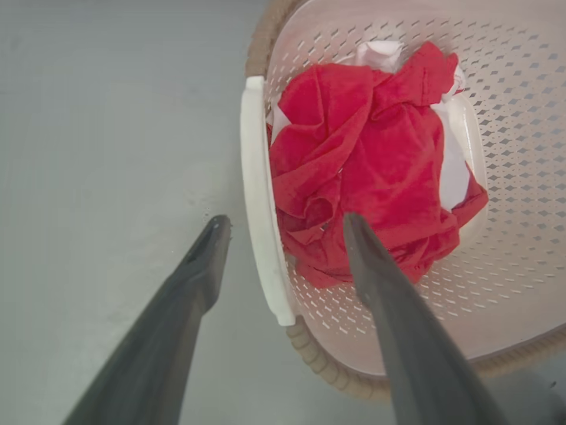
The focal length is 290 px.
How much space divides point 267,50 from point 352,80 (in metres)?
0.106

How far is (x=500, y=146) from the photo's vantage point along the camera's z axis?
307mm

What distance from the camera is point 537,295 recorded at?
0.228 meters

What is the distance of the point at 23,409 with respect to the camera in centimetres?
24.9

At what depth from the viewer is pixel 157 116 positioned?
28.4 cm

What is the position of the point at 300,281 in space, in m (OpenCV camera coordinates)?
(0.015, 0.060, 0.255)

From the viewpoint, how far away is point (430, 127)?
0.833ft

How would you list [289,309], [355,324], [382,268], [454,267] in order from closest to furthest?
1. [382,268]
2. [289,309]
3. [355,324]
4. [454,267]

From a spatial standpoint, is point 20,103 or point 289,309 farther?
point 20,103

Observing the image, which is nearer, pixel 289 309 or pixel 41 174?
pixel 289 309

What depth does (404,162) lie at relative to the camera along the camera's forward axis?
23.7cm

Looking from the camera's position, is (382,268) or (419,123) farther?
(419,123)

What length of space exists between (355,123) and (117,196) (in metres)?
0.233

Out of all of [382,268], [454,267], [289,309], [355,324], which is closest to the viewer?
[382,268]

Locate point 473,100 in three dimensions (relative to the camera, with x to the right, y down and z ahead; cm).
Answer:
(21.5, -12.7, 30.9)

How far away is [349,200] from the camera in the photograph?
0.798 feet

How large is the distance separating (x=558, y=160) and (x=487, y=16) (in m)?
0.163

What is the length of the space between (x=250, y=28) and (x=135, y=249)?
0.808 ft

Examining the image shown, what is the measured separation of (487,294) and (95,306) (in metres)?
0.353

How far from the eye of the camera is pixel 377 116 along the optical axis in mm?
241

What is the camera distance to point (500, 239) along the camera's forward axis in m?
0.306

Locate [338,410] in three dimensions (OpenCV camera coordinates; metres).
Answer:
(0.066, 0.234, 0.339)

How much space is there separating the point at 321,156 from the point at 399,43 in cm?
10.7
